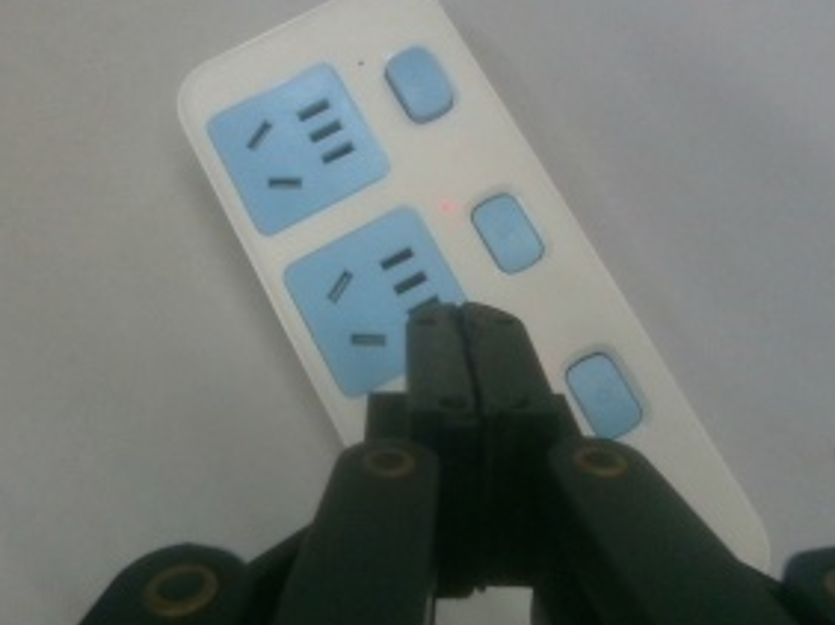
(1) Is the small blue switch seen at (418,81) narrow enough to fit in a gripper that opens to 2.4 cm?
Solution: Yes
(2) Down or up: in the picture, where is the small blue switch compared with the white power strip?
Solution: Up
